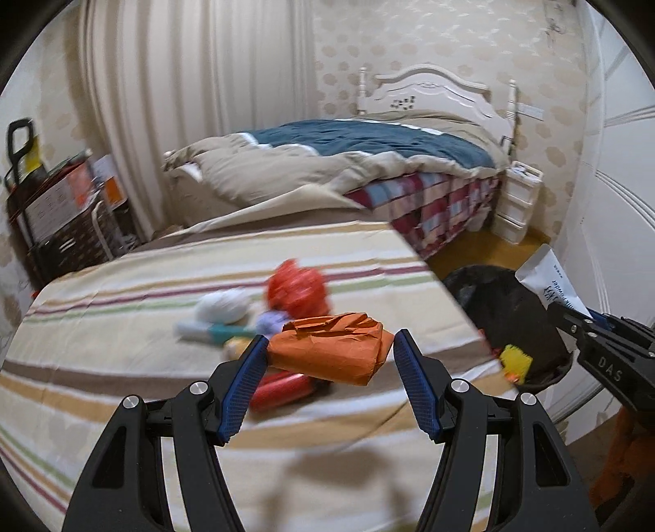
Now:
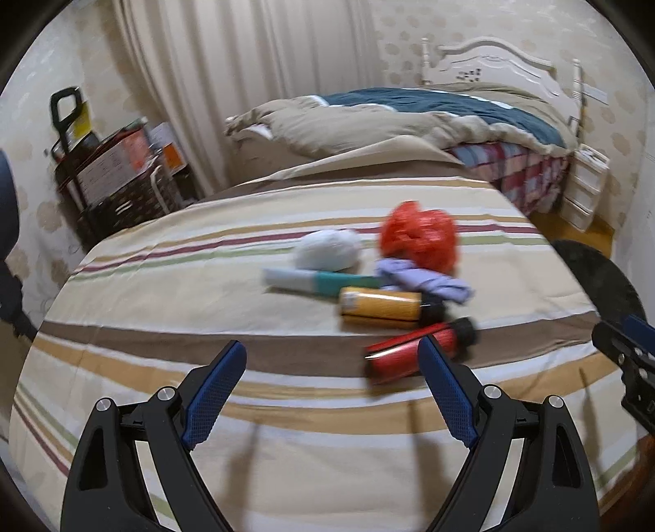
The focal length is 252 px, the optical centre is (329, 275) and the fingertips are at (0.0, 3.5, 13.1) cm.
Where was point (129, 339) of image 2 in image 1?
[80, 379]
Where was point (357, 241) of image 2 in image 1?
[245, 298]
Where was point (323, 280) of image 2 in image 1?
[217, 332]
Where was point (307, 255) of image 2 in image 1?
[206, 311]
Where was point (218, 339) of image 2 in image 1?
[146, 379]
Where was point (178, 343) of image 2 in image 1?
[118, 382]
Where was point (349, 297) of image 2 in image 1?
[232, 347]
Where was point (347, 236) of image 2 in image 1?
[236, 295]
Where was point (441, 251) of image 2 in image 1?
[311, 303]
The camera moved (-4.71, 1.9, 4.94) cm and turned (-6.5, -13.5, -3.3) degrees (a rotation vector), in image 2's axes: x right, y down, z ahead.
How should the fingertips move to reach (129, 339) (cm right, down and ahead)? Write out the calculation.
In image 1: (80, 379)
Lens distortion: too large to triangulate
Depth by eye ~ 18.3 cm
Right of the camera ~ -19.6 cm
Down from the camera ~ 6.3 cm
From the fingertips = (right, down, depth) - fingertips = (-19.6, 6.3, 18.3) - (0.0, 3.5, 13.1) = (-19.6, 2.8, 5.2) cm
Is that point where the fingertips would close? no
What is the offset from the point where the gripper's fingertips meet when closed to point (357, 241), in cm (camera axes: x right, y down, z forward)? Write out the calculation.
In image 1: (245, 298)
Lens distortion: too large to triangulate
Depth by eye ~ 19.8 cm
Right of the camera = (x - centre x) * depth / focal length = (357 - 329) * 19.8 / 252 = 2.2 cm
Down from the camera = (y - centre y) * depth / focal length = (241 - 275) * 19.8 / 252 = -2.7 cm
From the fingertips = (right, down, depth) - fingertips = (2.2, -2.7, 19.8) - (0.0, 3.5, 13.1) = (2.2, -6.2, 6.7) cm
Is that point where the fingertips would close? no
